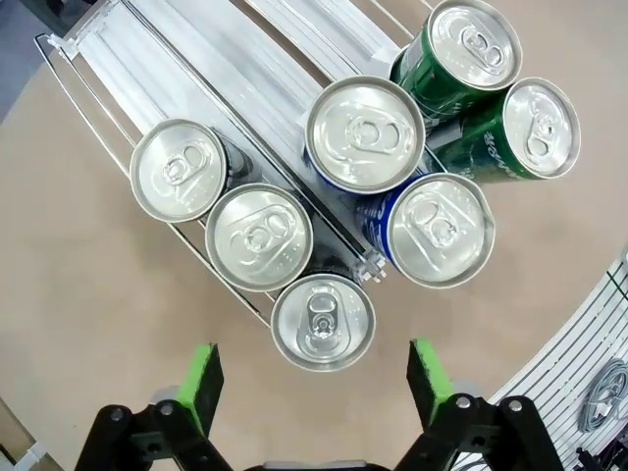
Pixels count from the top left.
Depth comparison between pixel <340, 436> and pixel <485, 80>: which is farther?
Pixel <340, 436>.
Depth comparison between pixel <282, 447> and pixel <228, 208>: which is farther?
Pixel <282, 447>.
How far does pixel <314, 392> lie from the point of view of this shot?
30.8 centimetres.
